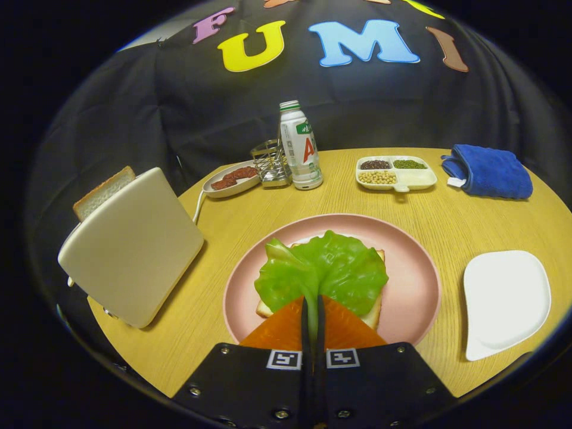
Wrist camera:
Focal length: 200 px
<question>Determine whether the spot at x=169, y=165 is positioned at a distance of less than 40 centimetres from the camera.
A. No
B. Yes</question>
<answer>A. No</answer>
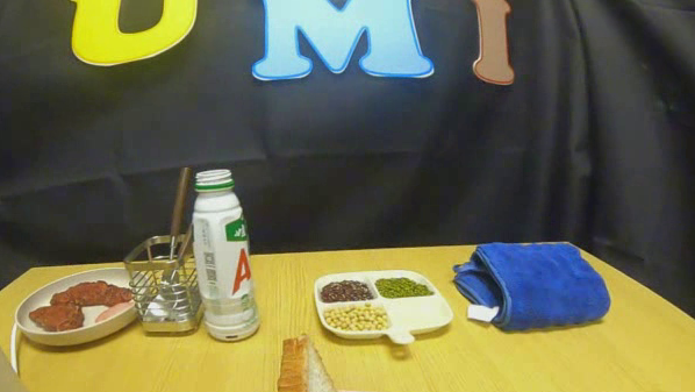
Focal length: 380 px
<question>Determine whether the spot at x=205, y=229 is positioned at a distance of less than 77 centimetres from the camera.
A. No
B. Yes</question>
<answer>B. Yes</answer>
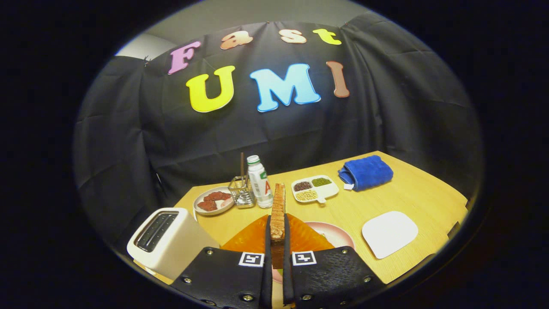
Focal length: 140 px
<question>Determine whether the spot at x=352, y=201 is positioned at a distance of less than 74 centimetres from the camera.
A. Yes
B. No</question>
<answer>A. Yes</answer>
